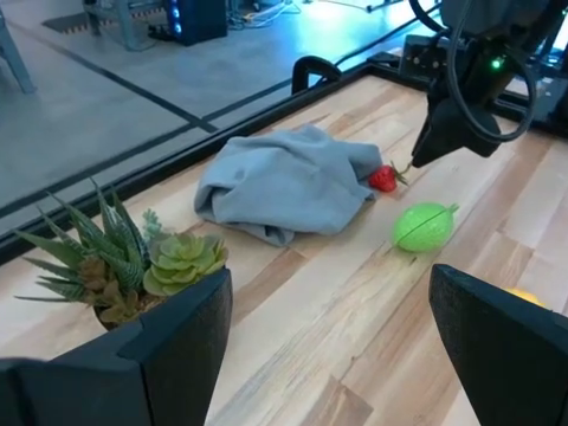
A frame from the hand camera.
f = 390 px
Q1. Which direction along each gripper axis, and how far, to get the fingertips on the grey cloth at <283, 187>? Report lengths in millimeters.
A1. 23 millimeters to the left, 56 millimeters down and 303 millimeters forward

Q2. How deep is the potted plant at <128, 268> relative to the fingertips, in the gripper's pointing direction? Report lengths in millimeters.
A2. 144 millimeters

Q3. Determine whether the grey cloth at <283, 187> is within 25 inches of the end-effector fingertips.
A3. yep

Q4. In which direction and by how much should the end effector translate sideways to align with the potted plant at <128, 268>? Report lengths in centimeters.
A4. 12.7 centimeters to the left

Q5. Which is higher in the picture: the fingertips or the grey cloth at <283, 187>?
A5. the grey cloth at <283, 187>

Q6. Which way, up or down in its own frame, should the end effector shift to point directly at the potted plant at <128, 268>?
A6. down

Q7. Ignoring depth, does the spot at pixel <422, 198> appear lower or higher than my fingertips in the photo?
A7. higher

